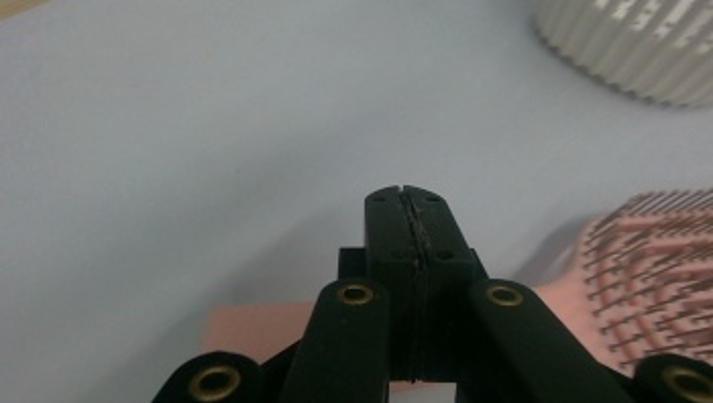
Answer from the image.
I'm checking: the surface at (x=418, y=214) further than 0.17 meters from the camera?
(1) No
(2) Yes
1
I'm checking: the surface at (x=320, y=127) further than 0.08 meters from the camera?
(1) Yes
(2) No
1
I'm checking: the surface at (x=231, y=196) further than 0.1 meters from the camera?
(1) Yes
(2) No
1
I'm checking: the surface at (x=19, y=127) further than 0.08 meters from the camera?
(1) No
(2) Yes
2
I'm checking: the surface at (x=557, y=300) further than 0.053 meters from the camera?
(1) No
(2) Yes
2
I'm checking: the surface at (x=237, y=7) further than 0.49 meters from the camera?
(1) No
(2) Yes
1
